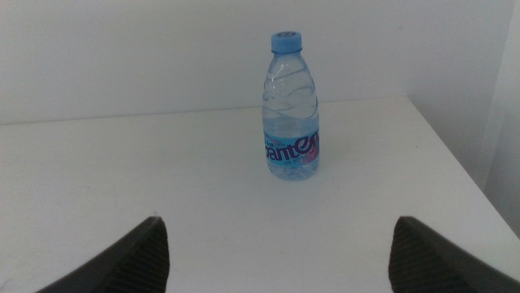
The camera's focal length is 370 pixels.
| physical length of the bottle at pixel column 290, row 110 | 16.6 cm |
| camera range to the bottle at pixel column 290, row 110 | 39.4 cm |
| the bottle at pixel column 290, row 110 width across | 6.2 cm |
